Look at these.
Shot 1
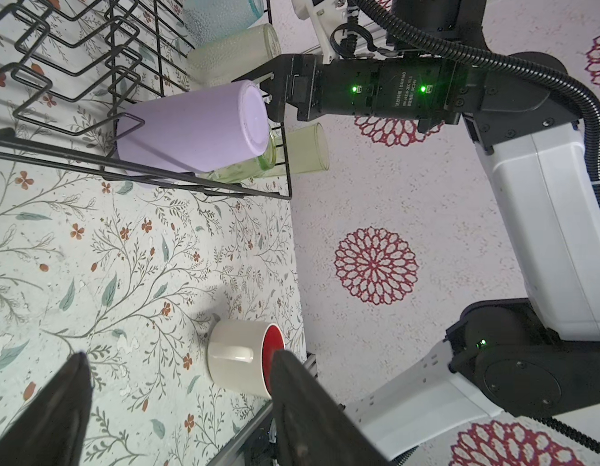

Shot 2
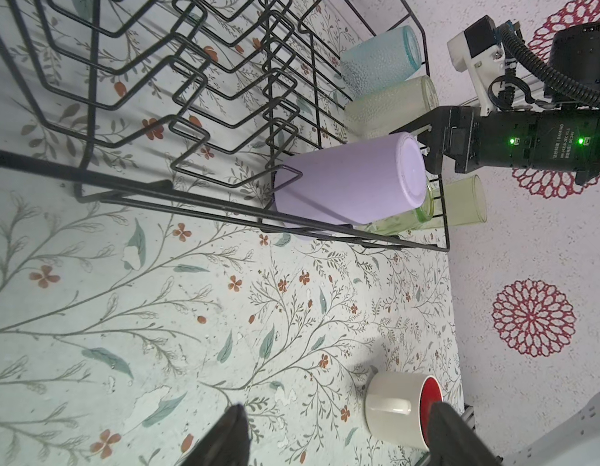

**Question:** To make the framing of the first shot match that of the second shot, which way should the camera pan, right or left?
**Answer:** left

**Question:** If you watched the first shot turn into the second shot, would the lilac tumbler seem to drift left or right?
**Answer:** right

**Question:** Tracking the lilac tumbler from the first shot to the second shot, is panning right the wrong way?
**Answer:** no

